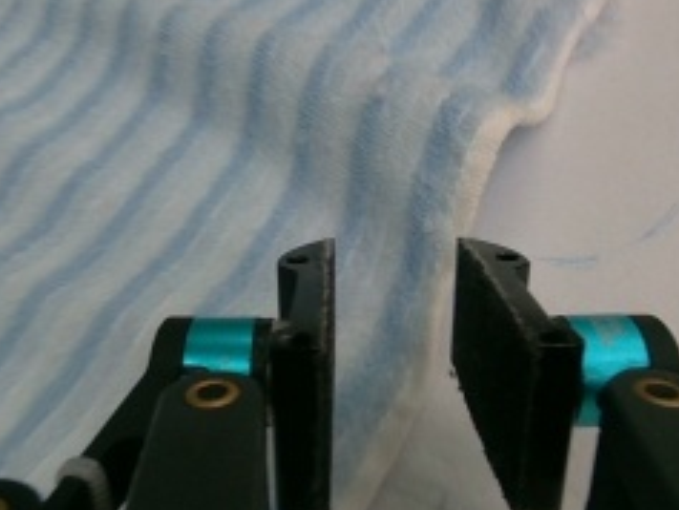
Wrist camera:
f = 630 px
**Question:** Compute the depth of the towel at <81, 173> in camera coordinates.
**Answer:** 16.8 cm

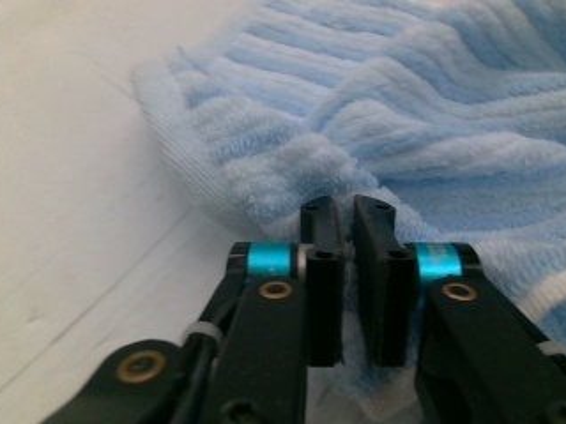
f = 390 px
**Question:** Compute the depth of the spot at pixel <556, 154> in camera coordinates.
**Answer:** 10.1 cm

